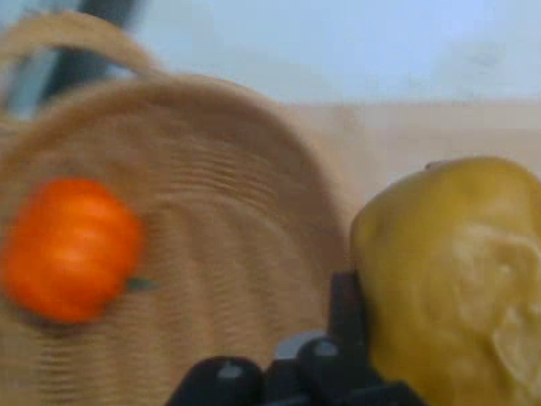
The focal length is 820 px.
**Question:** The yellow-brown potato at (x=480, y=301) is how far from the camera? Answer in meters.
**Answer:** about 0.152 m

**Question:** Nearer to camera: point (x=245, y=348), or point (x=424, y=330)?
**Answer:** point (x=424, y=330)

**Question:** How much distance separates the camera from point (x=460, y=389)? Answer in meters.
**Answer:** about 0.149 m

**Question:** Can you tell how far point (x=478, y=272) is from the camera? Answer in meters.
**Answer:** about 0.153 m

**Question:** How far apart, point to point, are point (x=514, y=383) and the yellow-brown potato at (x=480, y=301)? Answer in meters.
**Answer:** about 0.016 m

